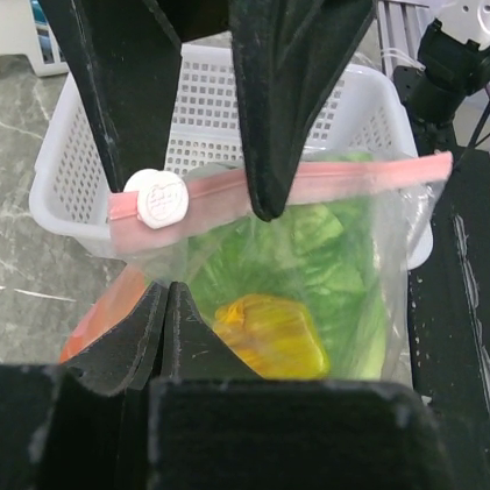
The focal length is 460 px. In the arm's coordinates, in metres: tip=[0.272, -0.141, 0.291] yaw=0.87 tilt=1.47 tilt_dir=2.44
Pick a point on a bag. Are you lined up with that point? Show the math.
Bag: pixel (282, 319)
Going straight down, the gripper lands at: (173, 445)
Gap right in the image ≈ 0.045 m
Gap up in the image ≈ 0.008 m
Image right, in the arm's axes = (cos(yaw), sin(yaw)) = (cos(0.87), sin(0.87)) = (0.645, 0.764)
Image up, in the arm's axes = (-sin(yaw), cos(yaw)) = (-0.764, 0.645)
Move = gap right × image right + gap up × image up = 0.045 × (0.645, 0.764) + 0.008 × (-0.764, 0.645) = (0.023, 0.040) m
New position = tip + move = (0.272, -0.141) + (0.023, 0.040) = (0.295, -0.101) m
Length of the move = √(0.023² + 0.040²) = 0.046 m
Lined up (within 0.02 m)? 0.046 ≥ 0.02, so no
